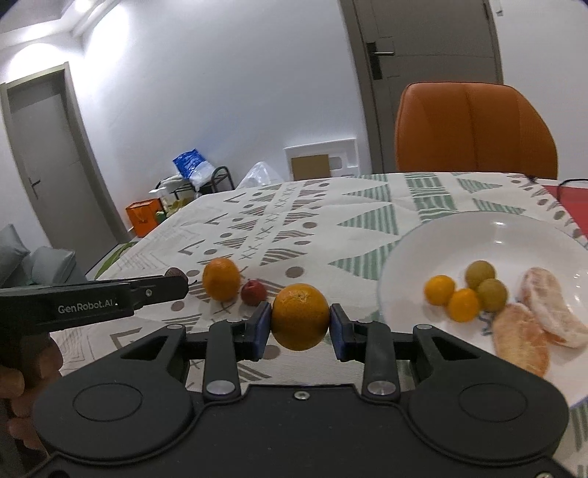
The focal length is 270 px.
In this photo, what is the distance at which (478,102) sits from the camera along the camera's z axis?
55.2 cm

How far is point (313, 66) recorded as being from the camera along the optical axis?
4.574ft

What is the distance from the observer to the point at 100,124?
2.008 metres

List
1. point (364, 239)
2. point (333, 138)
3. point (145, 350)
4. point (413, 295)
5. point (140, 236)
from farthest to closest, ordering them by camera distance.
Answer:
point (140, 236), point (333, 138), point (364, 239), point (413, 295), point (145, 350)

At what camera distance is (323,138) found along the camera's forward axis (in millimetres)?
1637

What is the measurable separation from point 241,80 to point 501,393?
1.915 m

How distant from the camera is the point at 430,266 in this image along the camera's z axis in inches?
8.67

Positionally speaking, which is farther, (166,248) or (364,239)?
(166,248)

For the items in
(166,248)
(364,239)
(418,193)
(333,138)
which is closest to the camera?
(364,239)

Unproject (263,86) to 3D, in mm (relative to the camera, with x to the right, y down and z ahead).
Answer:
(-247, -997, 1544)

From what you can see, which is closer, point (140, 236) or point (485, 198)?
point (485, 198)

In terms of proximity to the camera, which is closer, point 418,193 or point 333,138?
point 418,193

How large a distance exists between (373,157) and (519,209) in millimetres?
1420

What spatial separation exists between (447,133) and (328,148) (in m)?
1.111

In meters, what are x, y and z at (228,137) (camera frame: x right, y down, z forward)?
(-0.521, -0.747, 1.803)

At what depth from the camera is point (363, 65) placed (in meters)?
1.309

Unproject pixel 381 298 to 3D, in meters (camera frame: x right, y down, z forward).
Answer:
(0.053, 0.037, 0.175)

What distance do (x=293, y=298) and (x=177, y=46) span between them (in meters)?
2.178

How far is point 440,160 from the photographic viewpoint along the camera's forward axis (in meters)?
0.592

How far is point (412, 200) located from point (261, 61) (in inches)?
62.73

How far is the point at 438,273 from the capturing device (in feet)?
0.718

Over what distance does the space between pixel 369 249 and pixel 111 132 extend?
2.806m

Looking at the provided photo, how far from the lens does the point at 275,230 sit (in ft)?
1.207
